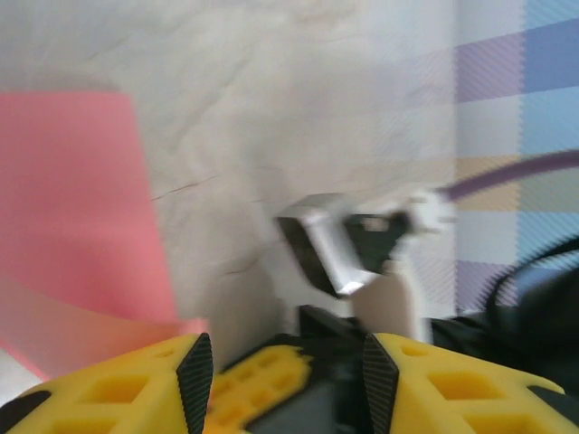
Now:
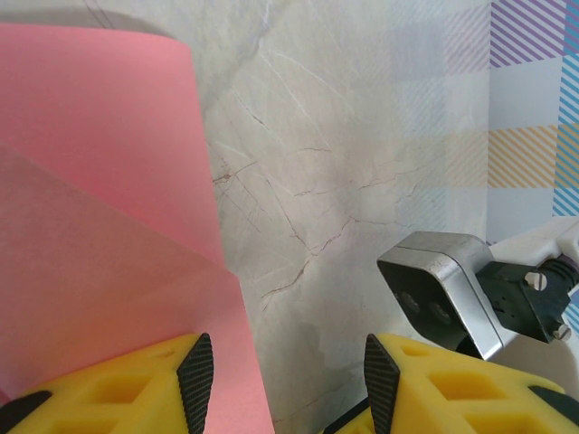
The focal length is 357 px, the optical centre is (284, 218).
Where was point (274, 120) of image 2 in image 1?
[233, 146]
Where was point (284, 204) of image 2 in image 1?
[240, 208]
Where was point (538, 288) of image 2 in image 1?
moved
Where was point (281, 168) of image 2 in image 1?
[238, 181]
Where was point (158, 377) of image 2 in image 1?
on the gripper
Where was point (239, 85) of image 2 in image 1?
[205, 121]
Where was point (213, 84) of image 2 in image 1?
[185, 121]
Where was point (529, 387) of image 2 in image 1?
on the gripper
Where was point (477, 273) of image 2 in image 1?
moved
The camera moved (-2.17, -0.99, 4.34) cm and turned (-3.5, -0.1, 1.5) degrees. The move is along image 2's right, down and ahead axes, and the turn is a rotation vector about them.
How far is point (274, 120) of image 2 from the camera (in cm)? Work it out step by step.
Same point in image 1: (233, 146)
Lens distortion: small
With the camera's turn undone = (233, 146) rotated by (3.5, 0.1, -1.5) degrees = (231, 124)
Disparity in x = 231 - 274 = -43 px
Pixels from centre = 231 - 284 = -53 px
Depth = (focal length * move right - pixels from centre * move ahead) / disparity = (357 * (-2.17) - (-53) * 4.34) / (-43) = (-774.69 - (-230.02)) / (-43) = -544.67 / (-43) = 12.7 cm
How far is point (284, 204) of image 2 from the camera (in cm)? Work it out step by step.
Same point in image 1: (240, 208)
Lens distortion: small
With the camera's turn undone = (240, 208) rotated by (3.5, 0.1, -1.5) degrees = (240, 187)
Disparity in x = 240 - 284 = -44 px
Pixels from centre = 240 - 284 = -44 px
Depth = (focal length * move right - pixels from centre * move ahead) / disparity = (357 * (-2.17) - (-44) * 4.34) / (-44) = (-774.69 - (-190.96)) / (-44) = -583.73 / (-44) = 13.3 cm
